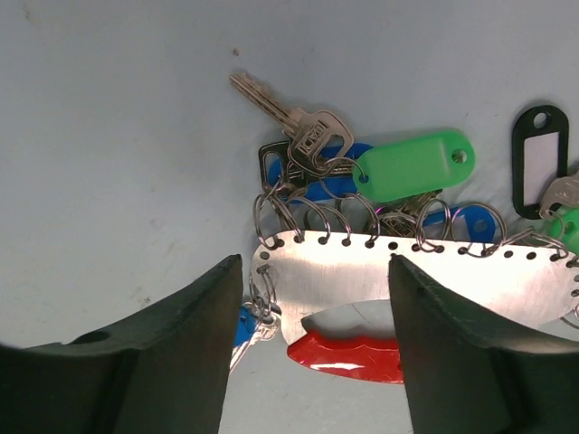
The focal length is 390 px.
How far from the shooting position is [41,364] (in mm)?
46

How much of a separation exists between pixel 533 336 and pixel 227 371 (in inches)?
3.43

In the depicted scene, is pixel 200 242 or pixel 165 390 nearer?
pixel 165 390

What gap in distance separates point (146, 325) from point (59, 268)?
0.135 metres

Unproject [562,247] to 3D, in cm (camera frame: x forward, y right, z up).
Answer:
(15.3, 11.4, -1.3)

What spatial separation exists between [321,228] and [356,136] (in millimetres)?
43

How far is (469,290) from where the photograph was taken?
0.564ft

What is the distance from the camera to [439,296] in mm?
101

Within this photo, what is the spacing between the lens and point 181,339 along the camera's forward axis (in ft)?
0.272

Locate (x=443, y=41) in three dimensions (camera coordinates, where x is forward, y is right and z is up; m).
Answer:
(0.138, 0.057, 0.064)

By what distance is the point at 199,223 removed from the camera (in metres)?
0.178

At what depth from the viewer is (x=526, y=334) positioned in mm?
74

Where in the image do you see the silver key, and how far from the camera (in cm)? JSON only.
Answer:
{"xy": [317, 137], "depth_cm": 15.5}

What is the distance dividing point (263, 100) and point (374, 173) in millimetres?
52

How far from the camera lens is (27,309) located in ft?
0.683

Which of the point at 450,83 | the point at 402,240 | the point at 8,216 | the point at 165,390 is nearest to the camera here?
the point at 165,390

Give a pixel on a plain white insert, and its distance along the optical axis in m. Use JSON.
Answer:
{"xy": [545, 161], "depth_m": 0.150}

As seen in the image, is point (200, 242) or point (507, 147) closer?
point (507, 147)

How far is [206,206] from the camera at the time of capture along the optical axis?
0.572ft
